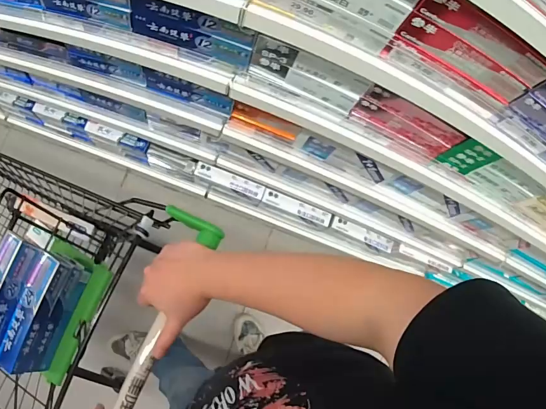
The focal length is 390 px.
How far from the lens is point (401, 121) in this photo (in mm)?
664

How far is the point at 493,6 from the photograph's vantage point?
1.153 feet

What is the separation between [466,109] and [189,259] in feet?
1.521

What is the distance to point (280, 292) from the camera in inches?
16.09

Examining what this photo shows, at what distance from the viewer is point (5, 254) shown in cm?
51.4

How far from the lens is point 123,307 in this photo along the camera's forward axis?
4.178 feet

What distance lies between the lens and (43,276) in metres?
0.555

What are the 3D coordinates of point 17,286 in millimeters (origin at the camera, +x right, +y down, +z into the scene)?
(-422, 122, 532)

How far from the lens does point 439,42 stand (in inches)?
17.89

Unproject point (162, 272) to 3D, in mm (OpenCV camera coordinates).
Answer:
(-139, 83, 474)

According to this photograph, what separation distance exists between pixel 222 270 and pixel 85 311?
39.3 cm

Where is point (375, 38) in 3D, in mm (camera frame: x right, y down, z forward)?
(138, -233, 497)

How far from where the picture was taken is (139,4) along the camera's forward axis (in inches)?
22.96

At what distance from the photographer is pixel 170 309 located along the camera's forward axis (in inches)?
18.41
